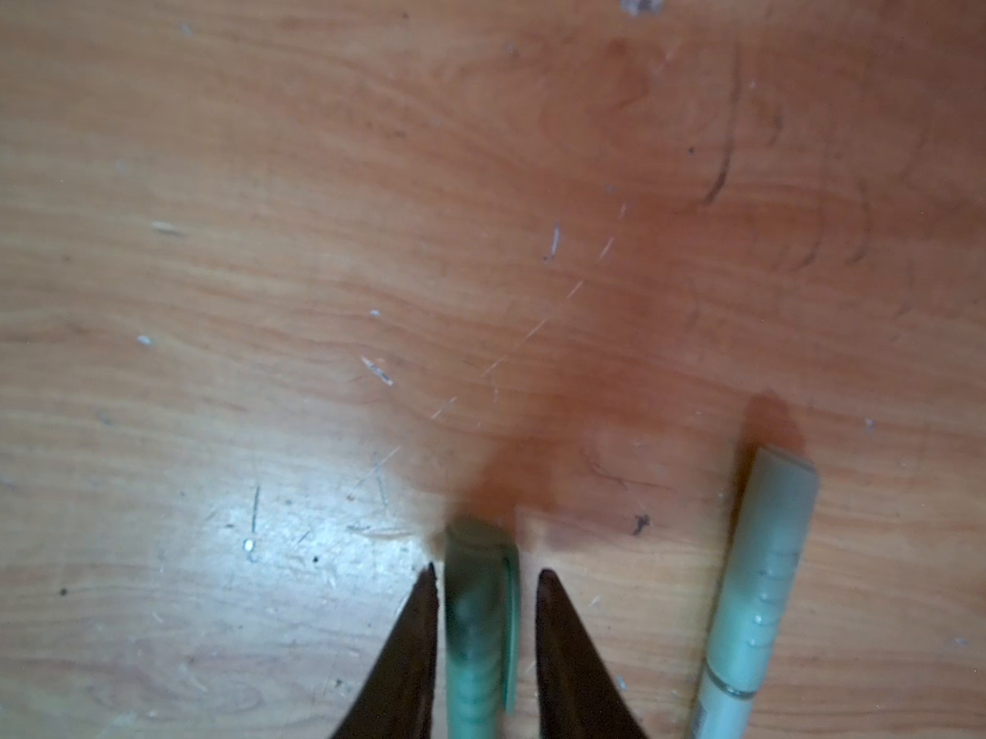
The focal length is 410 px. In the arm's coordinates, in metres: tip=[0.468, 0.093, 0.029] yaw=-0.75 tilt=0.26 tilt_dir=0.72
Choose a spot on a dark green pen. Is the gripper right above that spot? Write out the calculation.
Dark green pen: pixel (477, 641)
Going straight down, the gripper lands at: (490, 596)
Error right in the image: about -0.002 m
Error up in the image: about -0.008 m
Image right, in the arm's axes = (cos(yaw), sin(yaw)) = (cos(-0.75), sin(-0.75)) = (0.732, -0.682)
Image up, in the arm's axes = (-sin(yaw), cos(yaw)) = (0.682, 0.732)
Move = error right * image right + error up * image up = -0.002 * (0.732, -0.682) + (-0.008) * (0.682, 0.732) = (-0.007, -0.004) m
Target = tip + move = (0.468, 0.093) + (-0.007, -0.004) = (0.461, 0.089) m
Length of the move = sqrt((-0.007)^2 + (-0.004)^2) = 0.008 m
Lined up (within 0.02 m)? 0.008 < 0.02, so yes
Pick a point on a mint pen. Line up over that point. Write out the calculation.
Mint pen: pixel (754, 588)
Going straight down, the gripper lands at: (490, 596)
Error right in the image: about 0.062 m
Error up in the image: about 0.001 m
Image right, in the arm's axes = (cos(yaw), sin(yaw)) = (cos(-0.75), sin(-0.75)) = (0.732, -0.682)
Image up, in the arm's axes = (-sin(yaw), cos(yaw)) = (0.682, 0.732)
Move = error right * image right + error up * image up = 0.062 * (0.732, -0.682) + 0.001 * (0.682, 0.732) = (0.046, -0.042) m
Target = tip + move = (0.468, 0.093) + (0.046, -0.042) = (0.514, 0.051) m
Length of the move = sqrt(0.046^2 + (-0.042)^2) = 0.062 m
Lined up to begin with (within 0.02 m)? 0.062 >= 0.02, so no
